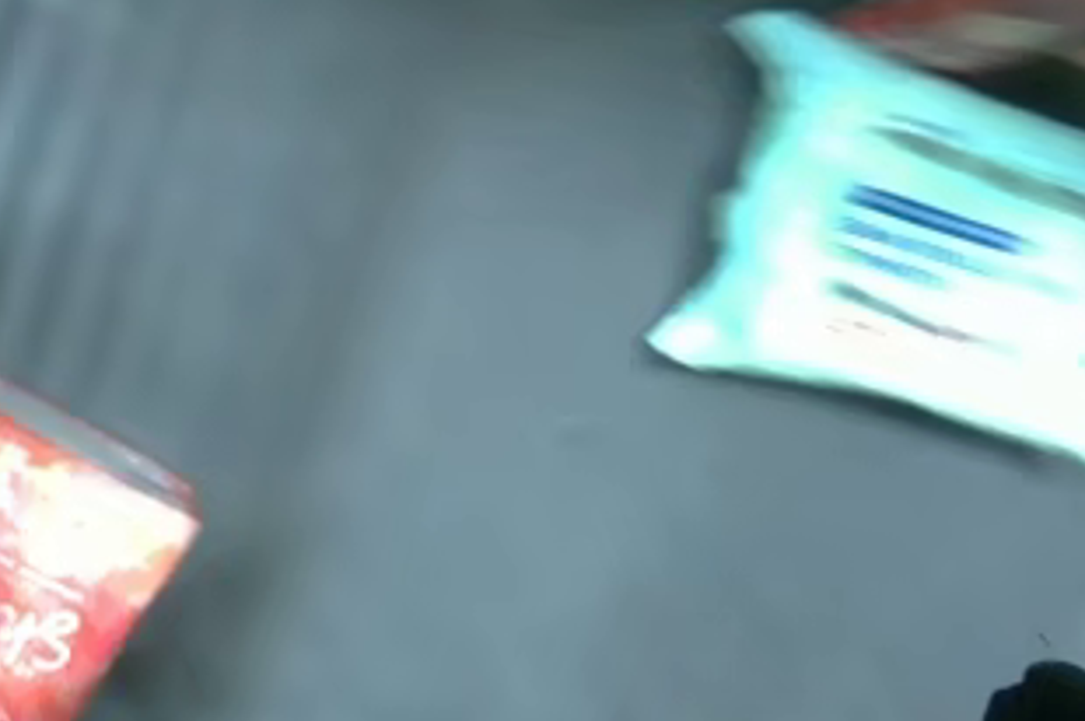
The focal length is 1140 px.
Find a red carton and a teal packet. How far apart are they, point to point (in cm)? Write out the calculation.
Red carton: at (22, 530), depth ≈ 20.6 cm
Teal packet: at (964, 246), depth ≈ 24.3 cm
Difference in the image plane ≈ 19.5 cm
Depth difference = 24.3 - 20.6 = 3.7 cm
Total distance = √(difference in the image plane² + depth difference²) = √(19.5² + 3.7²) = 19.8 cm
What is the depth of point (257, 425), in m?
0.240
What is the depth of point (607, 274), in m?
0.254
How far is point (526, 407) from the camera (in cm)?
25.4
